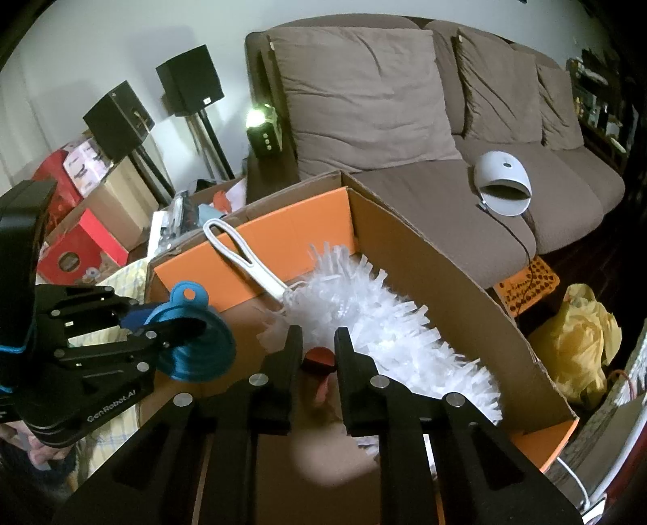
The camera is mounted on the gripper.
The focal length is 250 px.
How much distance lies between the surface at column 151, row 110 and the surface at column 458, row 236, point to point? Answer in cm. 113.1 centimetres
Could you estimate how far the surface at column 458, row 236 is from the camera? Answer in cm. 48.2 centimetres
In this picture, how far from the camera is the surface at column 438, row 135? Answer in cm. 63.7 centimetres
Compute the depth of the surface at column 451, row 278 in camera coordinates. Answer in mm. 162 millimetres
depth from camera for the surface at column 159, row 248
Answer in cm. 55.4 centimetres
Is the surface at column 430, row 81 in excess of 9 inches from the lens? yes
